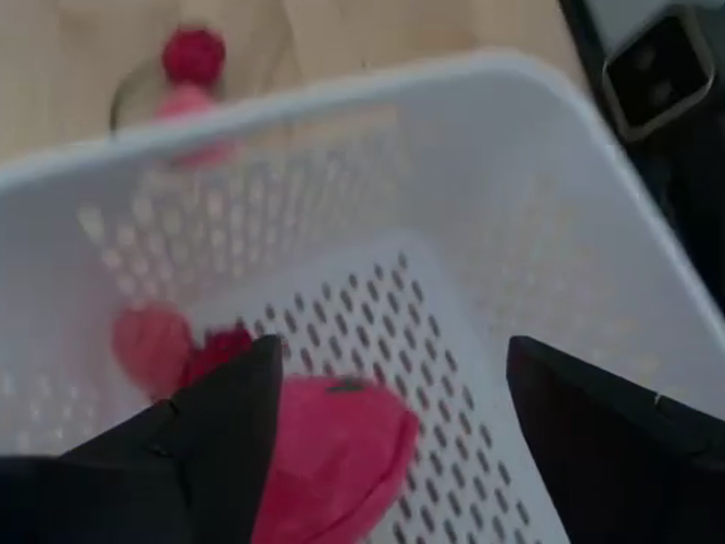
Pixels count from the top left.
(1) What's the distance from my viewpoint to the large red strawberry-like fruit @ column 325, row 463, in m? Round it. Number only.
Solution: 0.15
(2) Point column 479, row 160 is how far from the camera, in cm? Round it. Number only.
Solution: 17
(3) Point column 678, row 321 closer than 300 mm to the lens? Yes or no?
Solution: Yes.
